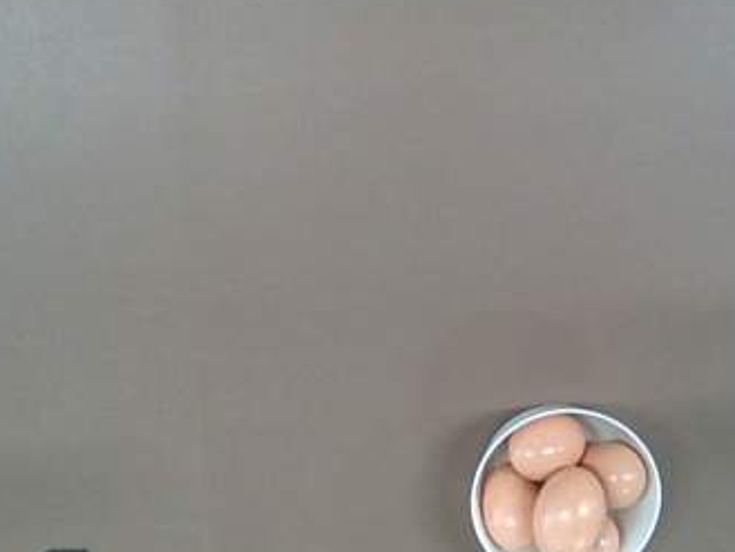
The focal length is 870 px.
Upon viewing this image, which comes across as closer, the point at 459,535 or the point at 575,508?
the point at 575,508

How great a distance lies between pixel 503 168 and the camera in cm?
54.1

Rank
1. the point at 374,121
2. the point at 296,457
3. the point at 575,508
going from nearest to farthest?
the point at 575,508, the point at 374,121, the point at 296,457

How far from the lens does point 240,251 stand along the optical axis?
55.6cm

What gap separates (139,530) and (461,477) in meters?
0.220

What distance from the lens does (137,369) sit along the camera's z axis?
573 mm

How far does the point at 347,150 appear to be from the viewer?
0.543 metres

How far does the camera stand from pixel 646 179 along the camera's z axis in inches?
21.22

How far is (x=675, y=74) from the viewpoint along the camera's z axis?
52.7 centimetres

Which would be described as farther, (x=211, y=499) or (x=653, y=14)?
(x=211, y=499)

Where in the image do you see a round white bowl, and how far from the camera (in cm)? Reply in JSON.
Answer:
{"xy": [488, 535], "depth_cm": 54.2}

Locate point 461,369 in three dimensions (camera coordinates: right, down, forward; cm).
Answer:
(6.2, 6.1, 56.5)

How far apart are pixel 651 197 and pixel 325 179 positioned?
0.680 feet

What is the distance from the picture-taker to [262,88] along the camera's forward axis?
53.8 cm

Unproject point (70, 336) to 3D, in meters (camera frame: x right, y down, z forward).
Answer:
(-0.192, 0.039, 0.570)

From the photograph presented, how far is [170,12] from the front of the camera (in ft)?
1.747

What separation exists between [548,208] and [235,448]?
0.846 feet

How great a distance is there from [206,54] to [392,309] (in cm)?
19.7
